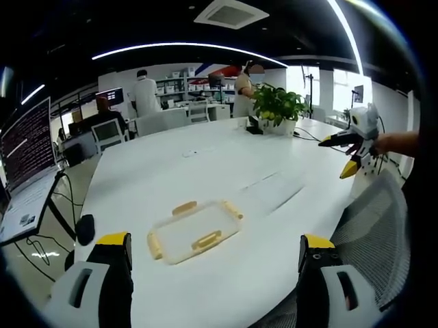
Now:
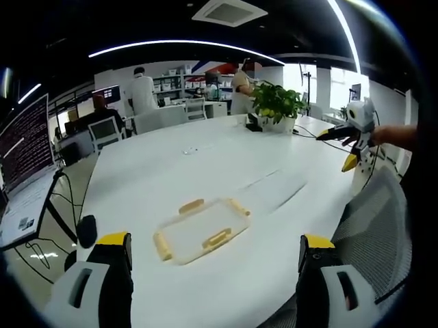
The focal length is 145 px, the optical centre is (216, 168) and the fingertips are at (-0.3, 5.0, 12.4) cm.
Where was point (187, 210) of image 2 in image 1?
[181, 212]
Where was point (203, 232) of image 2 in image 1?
[195, 234]
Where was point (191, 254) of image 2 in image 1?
[182, 254]
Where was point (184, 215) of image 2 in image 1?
[177, 217]
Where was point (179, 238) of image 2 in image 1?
[171, 238]
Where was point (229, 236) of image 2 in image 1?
[219, 238]
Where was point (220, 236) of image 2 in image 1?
[210, 238]
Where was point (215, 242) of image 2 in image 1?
[205, 244]
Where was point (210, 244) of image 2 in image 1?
[199, 246]
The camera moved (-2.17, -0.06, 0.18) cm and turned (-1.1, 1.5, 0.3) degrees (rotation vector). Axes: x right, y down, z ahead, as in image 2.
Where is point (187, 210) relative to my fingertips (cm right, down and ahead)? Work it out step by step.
Match in image 1: (181, 212)
Lens distortion: small
Without the rotation = (181, 212) rotated by (1.1, -1.5, -0.3) degrees = (177, 209)
Disparity in x = 177 - 187 = -10 px
Pixels from centre = 177 - 216 = -39 px
Depth = (focal length * move right - pixels from centre * move ahead) / disparity = (145 * (-2.17) - (-39) * 0.18) / (-10) = (-314.65 - (-7.02)) / (-10) = -307.63 / (-10) = 30.8 cm
Right of the camera ~ -6.4 cm
Down from the camera ~ 9.3 cm
From the fingertips = (right, down, depth) - fingertips = (-6.4, 9.3, 30.8) - (-0.3, 5.0, 12.4) = (-6.1, 4.3, 18.4) cm
Would closing now pinch that exact spot? no
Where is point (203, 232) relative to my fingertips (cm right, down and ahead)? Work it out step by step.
Match in image 1: (195, 234)
Lens distortion: too large to triangulate
Estimated depth ~ 27.0 cm
Right of the camera ~ -2.6 cm
Down from the camera ~ 12.8 cm
From the fingertips = (right, down, depth) - fingertips = (-2.6, 12.8, 27.0) - (-0.3, 5.0, 12.4) = (-2.3, 7.8, 14.6) cm
Would closing now pinch that exact spot? no
